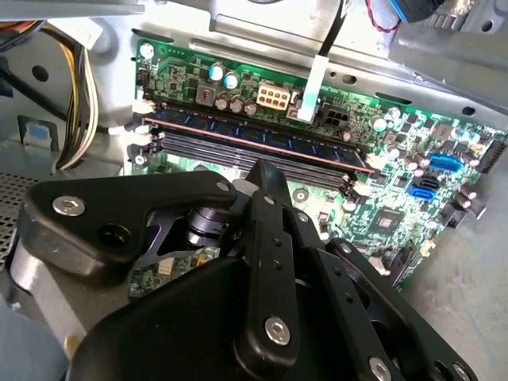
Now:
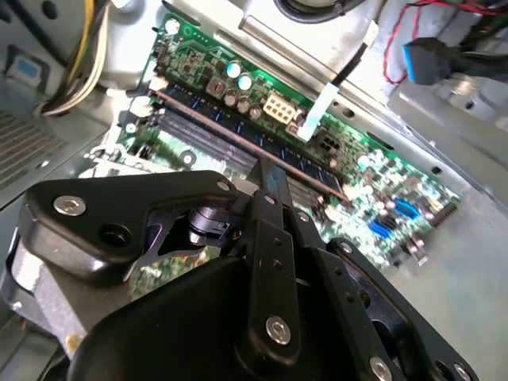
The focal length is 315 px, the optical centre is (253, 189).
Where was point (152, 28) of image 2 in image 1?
[131, 58]
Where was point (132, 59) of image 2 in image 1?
[122, 93]
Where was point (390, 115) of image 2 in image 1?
[396, 67]
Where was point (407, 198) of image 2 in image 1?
[443, 151]
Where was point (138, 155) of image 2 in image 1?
hidden
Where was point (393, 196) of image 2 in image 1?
[425, 152]
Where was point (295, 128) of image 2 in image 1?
[295, 112]
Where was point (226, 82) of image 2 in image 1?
[213, 87]
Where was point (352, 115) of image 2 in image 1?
[353, 80]
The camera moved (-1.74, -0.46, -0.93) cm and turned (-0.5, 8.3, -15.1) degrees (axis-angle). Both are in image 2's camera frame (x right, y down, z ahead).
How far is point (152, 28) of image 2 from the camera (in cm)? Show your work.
Match in image 1: (131, 58)
Lens distortion: small
Without the rotation = (131, 58) rotated by (0.5, -8.3, 15.1) degrees = (118, 11)
Parallax in x = 118 - 152 = -34 px
Pixels from centre = 118 - 253 = -135 px
Depth = (focal length × move right - pixels from centre × move ahead) / parallax = (315 × (-1.74) - (-135) × (-0.93)) / (-34) = (-548.1 - 125.55) / (-34) = -673.65 / (-34) = 19.8 cm
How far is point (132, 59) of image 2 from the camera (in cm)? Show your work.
Match in image 1: (122, 93)
Lens distortion: small
Without the rotation = (122, 93) rotated by (0.5, -8.3, 15.1) degrees = (98, 44)
Parallax in x = 98 - 132 = -34 px
Pixels from centre = 98 - 253 = -155 px
Depth = (focal length × move right - pixels from centre × move ahead) / parallax = (315 × (-1.74) - (-155) × (-0.93)) / (-34) = (-548.1 - 144.15) / (-34) = -692.25 / (-34) = 20.4 cm
